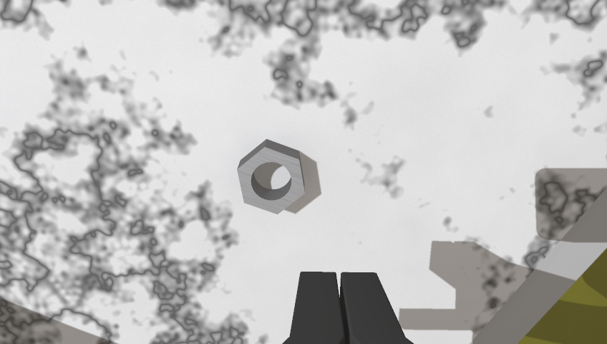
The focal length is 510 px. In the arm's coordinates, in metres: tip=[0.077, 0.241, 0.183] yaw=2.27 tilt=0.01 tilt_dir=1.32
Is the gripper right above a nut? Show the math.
Nut: at (265, 194)
Spot straight below the gripper: (318, 168)
Gap right in the picture ≈ -0.022 m
Gap up in the picture ≈ -0.009 m
Picture right, in the arm's axes = (cos(yaw), sin(yaw)) = (cos(2.27), sin(2.27)) = (-0.644, 0.765)
Picture up, in the arm's axes = (-sin(yaw), cos(yaw)) = (-0.765, -0.644)
Move = gap right * picture right + gap up * picture up = -0.022 * (-0.644, 0.765) + (-0.009) * (-0.765, -0.644) = (0.021, -0.011) m
Goal = tip + move = (0.077, 0.241) + (0.021, -0.011) = (0.098, 0.230) m
Distance to move = sqrt(0.021^2 + (-0.011)^2) = 0.024 m
Lined up (within 0.02 m)? 0.024 >= 0.02, so no
